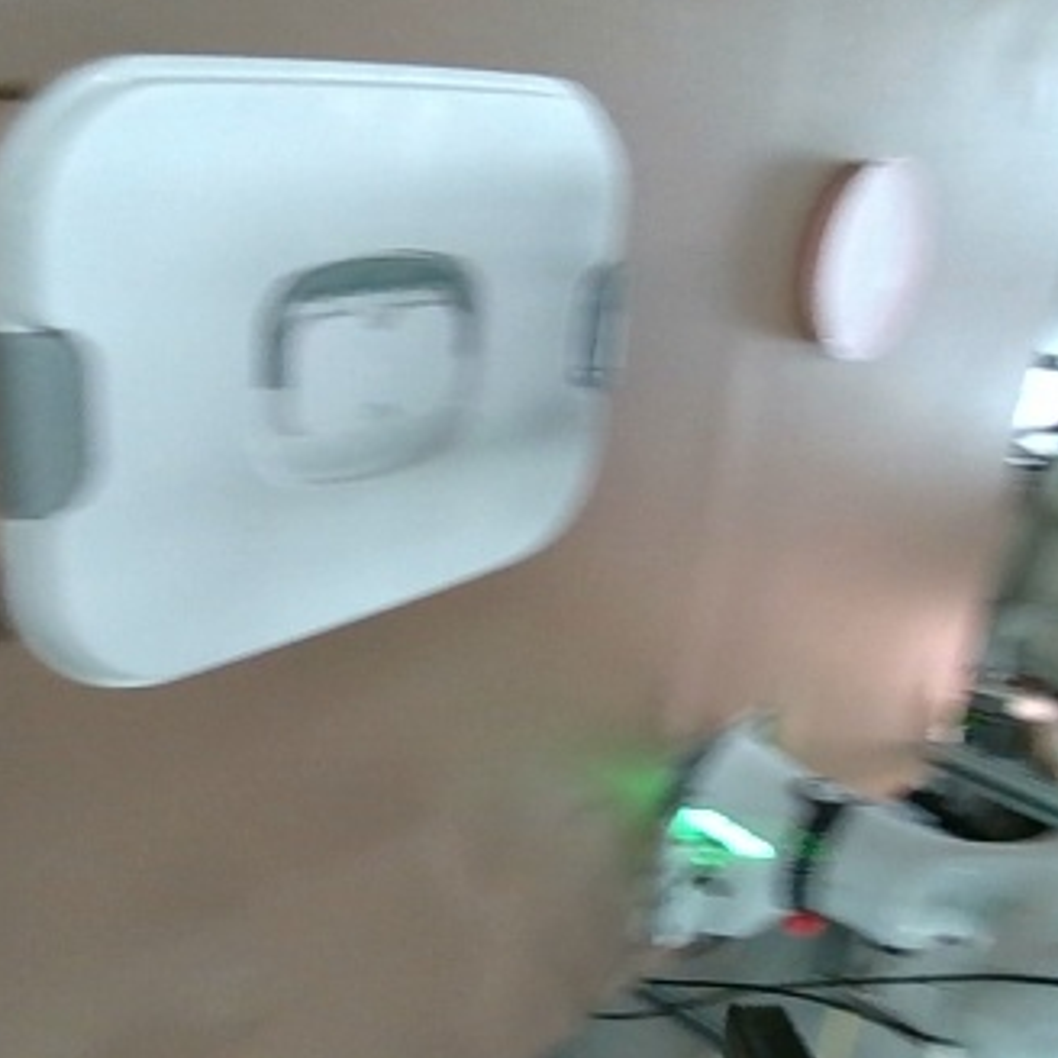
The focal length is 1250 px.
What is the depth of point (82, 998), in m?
0.733
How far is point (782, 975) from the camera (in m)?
1.338
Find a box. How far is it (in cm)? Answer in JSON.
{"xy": [211, 191], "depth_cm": 45.0}
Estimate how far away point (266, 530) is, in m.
0.520
